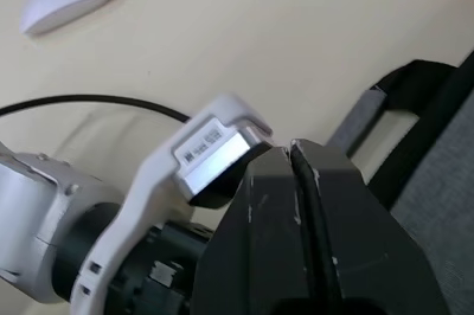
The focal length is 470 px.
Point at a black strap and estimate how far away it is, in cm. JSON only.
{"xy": [408, 87], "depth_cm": 25.5}
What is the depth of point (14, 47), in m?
0.43
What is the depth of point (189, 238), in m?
0.18
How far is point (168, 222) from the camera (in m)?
0.19
